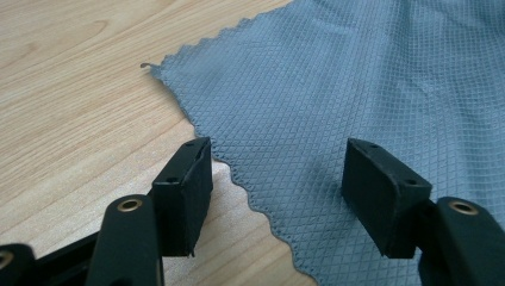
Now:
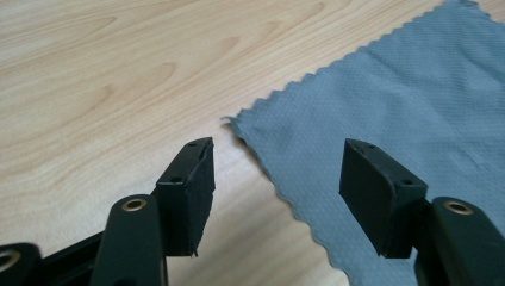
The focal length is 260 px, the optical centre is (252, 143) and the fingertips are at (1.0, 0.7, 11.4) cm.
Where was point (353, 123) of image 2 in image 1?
[291, 64]
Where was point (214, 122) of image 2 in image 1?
[138, 70]
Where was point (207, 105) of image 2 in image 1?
[135, 55]
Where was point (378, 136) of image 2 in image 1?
[319, 75]
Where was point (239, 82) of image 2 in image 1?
[172, 34]
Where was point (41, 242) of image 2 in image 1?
out of view
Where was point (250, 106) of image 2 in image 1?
[175, 53]
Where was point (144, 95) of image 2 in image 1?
[69, 50]
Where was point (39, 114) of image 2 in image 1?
out of view
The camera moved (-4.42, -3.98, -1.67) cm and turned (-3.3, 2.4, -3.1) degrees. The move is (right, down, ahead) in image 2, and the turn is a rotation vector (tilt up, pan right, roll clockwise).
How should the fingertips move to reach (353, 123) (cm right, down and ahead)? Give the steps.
In image 1: (291, 64)
Lens distortion: small
Without the rotation = (291, 64) rotated by (3.3, -2.4, 3.1) degrees = (285, 50)
Disparity in y = 50 − 123 = -73 px
Pixels from centre = 50 − 143 = -93 px
Depth = (focal length × move down − pixels from centre × move ahead) ÷ disparity = (260 × (-3.98) − (-93) × (-1.67)) ÷ (-73) = (-1034.8 − 155.31) ÷ (-73) = -1190.11 ÷ (-73) = 16.3 cm
Right of the camera = (x − centre x) × depth ÷ focal length = (353 − 252) × 16.3 ÷ 260 = 6.3 cm
Down from the camera = (y − centre y) × depth ÷ focal length = (123 − 143) × 16.3 ÷ 260 = -1.3 cm
Offset = (right, down, depth) − fingertips = (6.3, -1.3, 16.3) − (1.0, 0.7, 11.4) = (5.3, -2.0, 4.9) cm
Would closing now pinch that exact spot? no
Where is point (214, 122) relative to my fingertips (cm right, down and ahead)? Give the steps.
In image 1: (138, 70)
Lens distortion: small
Without the rotation = (138, 70) rotated by (3.3, -2.4, 3.1) degrees = (127, 45)
Disparity in x = 127 − 214 = -87 px
Pixels from centre = 127 − 252 = -125 px
Depth = (focal length × move right − pixels from centre × move ahead) ÷ disparity = (260 × (-4.42) − (-125) × (-1.67)) ÷ (-87) = (-1149.2 − 208.75) ÷ (-87) = -1357.95 ÷ (-87) = 15.6 cm
Right of the camera = (x − centre x) × depth ÷ focal length = (214 − 252) × 15.6 ÷ 260 = -2.3 cm
Down from the camera = (y − centre y) × depth ÷ focal length = (122 − 143) × 15.6 ÷ 260 = -1.3 cm
Offset = (right, down, depth) − fingertips = (-2.3, -1.3, 15.6) − (1.0, 0.7, 11.4) = (-3.3, -2.0, 4.2) cm
Would closing now pinch that exact spot? no
